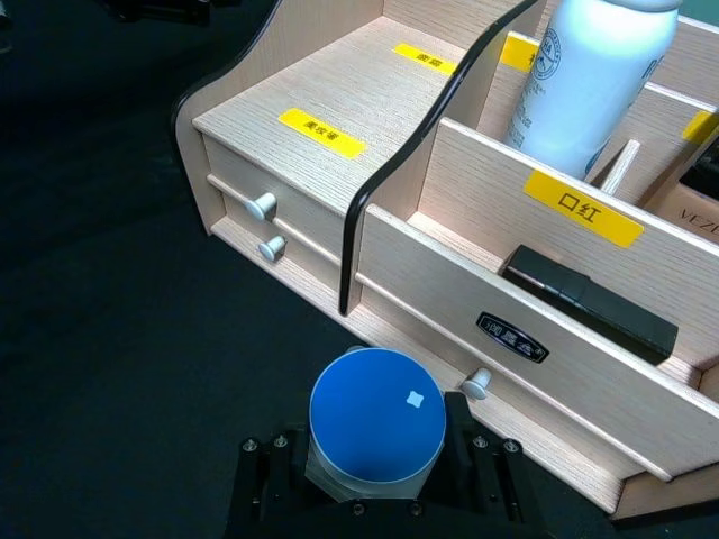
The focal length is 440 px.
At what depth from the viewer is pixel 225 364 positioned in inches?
9.23

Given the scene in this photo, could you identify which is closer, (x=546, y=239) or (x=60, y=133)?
(x=546, y=239)

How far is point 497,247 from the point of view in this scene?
0.23m

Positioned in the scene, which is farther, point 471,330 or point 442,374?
point 442,374

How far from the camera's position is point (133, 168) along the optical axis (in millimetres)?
318

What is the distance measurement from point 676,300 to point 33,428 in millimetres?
298

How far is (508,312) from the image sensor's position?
17.3 cm

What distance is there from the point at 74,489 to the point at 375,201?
0.608ft

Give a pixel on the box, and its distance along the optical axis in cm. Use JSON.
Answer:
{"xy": [338, 94], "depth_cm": 24.9}

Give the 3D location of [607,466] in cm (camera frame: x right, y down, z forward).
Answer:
(11.7, 9.2, 20.5)

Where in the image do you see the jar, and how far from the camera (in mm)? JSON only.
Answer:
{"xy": [376, 419], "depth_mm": 169}

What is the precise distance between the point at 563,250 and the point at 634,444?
0.280 feet

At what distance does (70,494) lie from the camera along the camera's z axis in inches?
7.64

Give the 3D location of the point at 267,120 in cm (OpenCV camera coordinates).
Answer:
(-4.6, -7.8, 23.0)

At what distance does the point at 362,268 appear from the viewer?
0.22 meters

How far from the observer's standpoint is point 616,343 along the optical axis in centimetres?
19.6

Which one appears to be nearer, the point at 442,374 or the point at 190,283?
the point at 442,374

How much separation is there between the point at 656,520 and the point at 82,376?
26.9cm

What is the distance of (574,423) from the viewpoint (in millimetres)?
197
